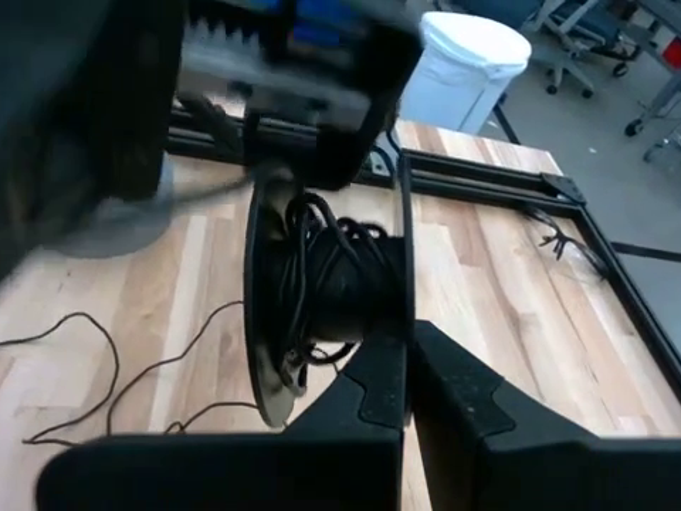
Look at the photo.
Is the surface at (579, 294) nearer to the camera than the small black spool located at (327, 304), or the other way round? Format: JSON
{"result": "small black spool located at (327, 304)"}

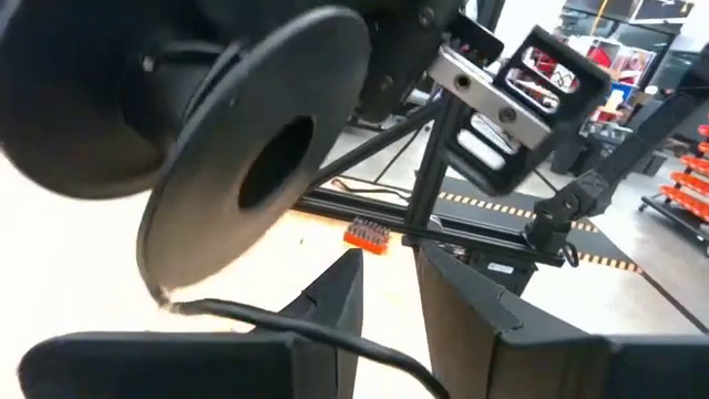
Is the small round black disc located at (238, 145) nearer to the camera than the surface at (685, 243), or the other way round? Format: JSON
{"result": "small round black disc located at (238, 145)"}

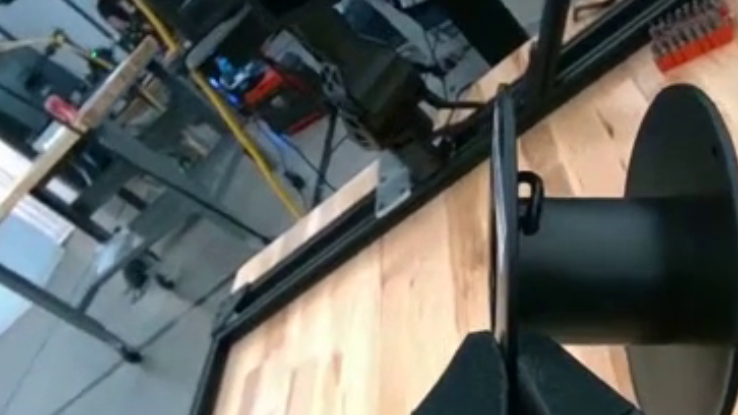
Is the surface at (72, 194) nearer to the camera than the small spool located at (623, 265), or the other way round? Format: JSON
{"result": "small spool located at (623, 265)"}

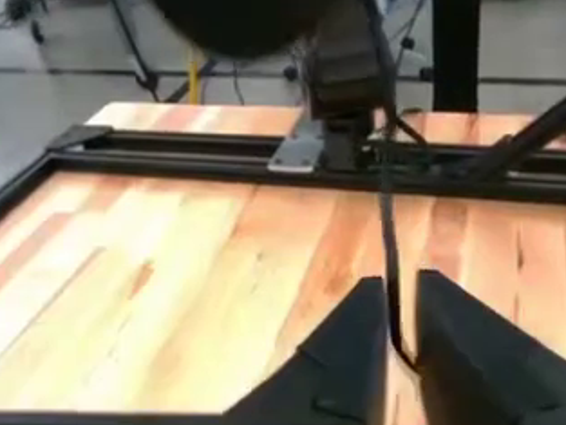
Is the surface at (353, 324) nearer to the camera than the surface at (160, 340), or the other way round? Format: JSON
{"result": "surface at (353, 324)"}

